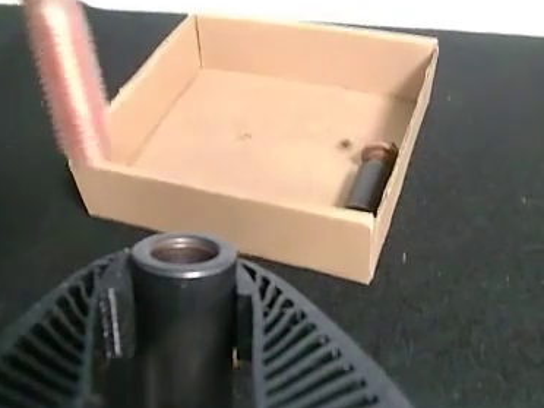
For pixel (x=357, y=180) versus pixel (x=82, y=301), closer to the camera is pixel (x=82, y=301).
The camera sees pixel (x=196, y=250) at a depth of 13 cm.
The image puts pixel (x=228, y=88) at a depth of 43 cm.
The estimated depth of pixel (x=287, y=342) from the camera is 11 cm.
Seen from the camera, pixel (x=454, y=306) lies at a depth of 31 cm.
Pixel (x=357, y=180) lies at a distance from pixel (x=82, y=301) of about 25 cm.
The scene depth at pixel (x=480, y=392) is 28 cm.
